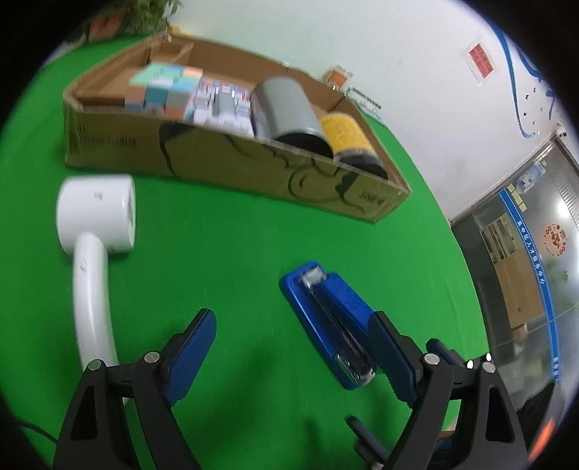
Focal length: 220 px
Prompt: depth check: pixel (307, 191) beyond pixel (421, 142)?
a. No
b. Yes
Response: a

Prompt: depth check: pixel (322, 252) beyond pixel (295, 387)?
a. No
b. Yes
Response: b

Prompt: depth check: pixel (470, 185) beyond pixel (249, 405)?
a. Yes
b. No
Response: a

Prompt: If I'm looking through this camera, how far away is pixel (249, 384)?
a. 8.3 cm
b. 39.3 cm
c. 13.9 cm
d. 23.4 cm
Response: c

